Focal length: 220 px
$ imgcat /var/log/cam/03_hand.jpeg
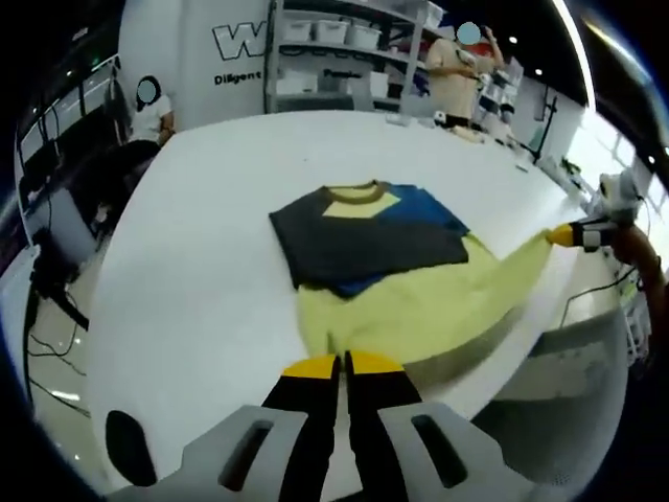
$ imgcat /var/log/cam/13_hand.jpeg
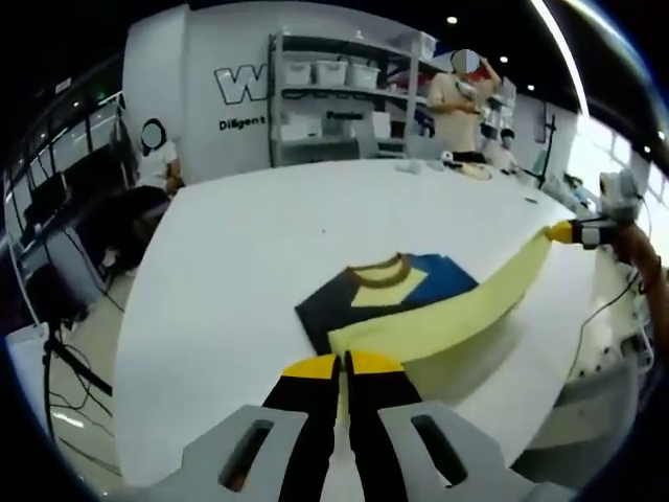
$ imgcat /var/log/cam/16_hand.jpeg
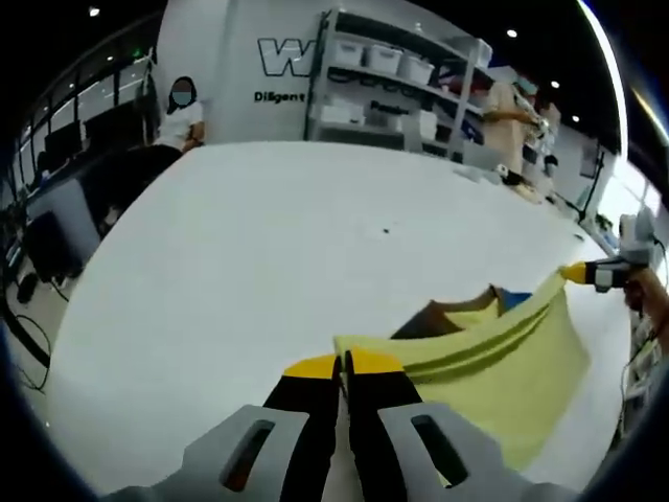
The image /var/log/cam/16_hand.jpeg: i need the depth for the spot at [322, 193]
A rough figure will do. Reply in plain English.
405 millimetres or so.

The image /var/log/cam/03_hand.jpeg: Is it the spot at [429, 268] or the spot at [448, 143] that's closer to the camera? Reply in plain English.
The nearer one is the spot at [429, 268].

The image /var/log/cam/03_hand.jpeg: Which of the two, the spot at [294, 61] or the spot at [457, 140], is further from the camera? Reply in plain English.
That would be the spot at [294, 61].

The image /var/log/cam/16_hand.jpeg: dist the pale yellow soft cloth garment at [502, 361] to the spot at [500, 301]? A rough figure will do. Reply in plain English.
Roughly 105 millimetres in a straight line.

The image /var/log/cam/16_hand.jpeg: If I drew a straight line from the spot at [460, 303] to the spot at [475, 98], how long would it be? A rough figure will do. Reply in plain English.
It's about 3058 millimetres.

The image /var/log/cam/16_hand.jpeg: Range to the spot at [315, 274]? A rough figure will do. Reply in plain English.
Roughly 240 millimetres from the viewpoint.

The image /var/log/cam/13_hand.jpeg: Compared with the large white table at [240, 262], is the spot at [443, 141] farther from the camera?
yes

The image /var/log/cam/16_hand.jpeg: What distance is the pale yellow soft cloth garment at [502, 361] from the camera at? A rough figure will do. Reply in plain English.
The camera is 154 millimetres from the pale yellow soft cloth garment at [502, 361].

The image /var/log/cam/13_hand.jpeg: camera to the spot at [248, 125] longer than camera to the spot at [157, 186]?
yes

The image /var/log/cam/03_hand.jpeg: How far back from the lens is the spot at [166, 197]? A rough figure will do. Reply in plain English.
Around 375 millimetres.

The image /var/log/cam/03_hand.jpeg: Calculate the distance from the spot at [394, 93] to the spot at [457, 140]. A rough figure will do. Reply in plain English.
I get 2078 millimetres.

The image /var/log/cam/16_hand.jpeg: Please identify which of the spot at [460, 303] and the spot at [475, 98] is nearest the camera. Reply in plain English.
That's the spot at [460, 303].

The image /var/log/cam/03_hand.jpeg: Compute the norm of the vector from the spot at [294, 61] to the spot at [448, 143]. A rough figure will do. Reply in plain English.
Best guess: 2169 millimetres.

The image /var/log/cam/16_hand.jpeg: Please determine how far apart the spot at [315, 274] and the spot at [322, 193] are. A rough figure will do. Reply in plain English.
Estimated: 212 millimetres.

